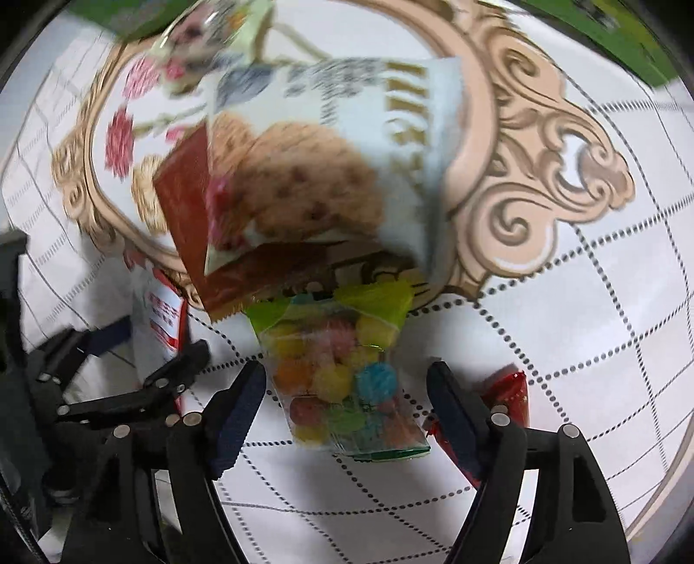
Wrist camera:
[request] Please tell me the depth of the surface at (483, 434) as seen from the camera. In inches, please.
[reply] Roughly 2.7 inches.
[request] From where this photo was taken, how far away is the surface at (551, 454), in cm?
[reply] About 5.7 centimetres from the camera.
